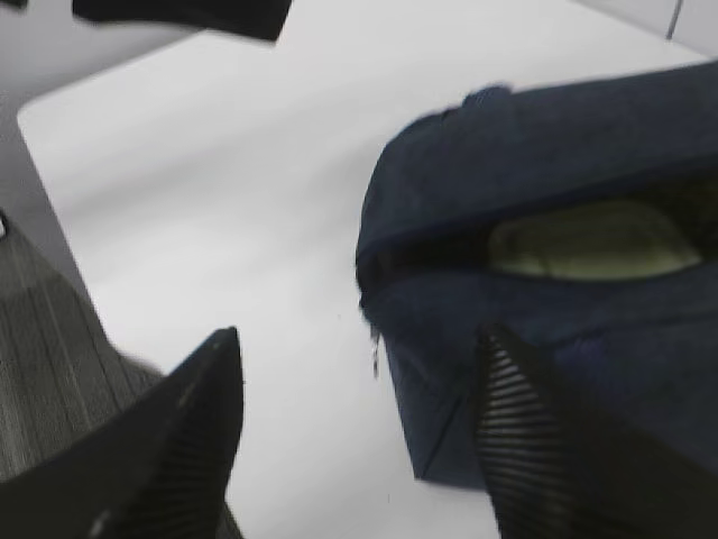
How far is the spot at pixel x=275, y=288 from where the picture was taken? About 44.6 centimeters.
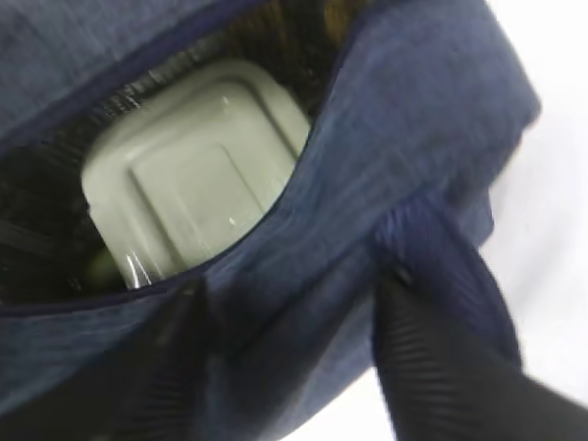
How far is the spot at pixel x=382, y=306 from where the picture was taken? About 11.2 centimeters.
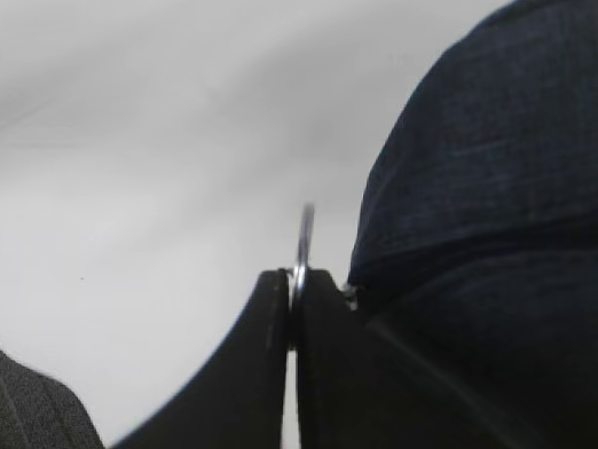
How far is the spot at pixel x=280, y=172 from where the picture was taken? About 36.9 centimeters.
